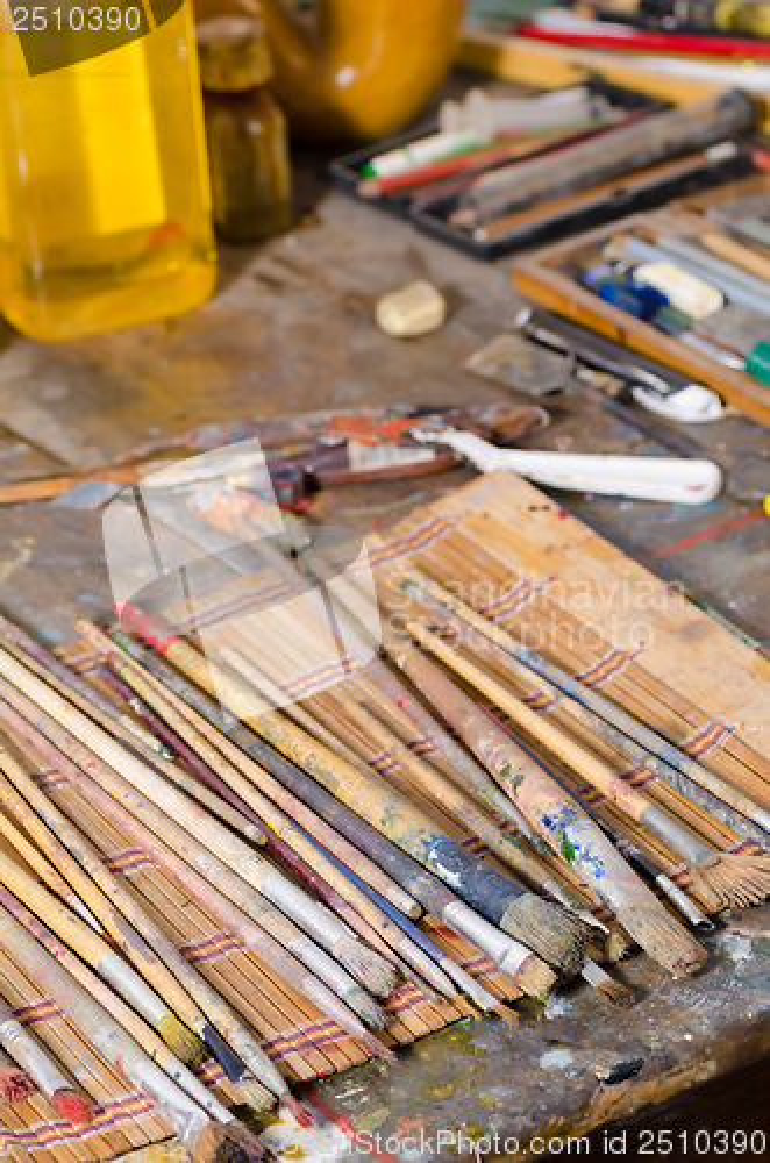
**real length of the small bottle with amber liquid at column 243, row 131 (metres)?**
0.120 m

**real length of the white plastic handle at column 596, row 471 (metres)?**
0.136 m

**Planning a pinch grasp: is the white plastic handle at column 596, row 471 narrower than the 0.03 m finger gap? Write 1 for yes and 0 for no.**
1

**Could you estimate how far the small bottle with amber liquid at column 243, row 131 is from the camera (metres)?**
1.166 m

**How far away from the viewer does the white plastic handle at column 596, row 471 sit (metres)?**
0.990 m

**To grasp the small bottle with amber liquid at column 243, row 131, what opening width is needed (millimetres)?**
41 mm

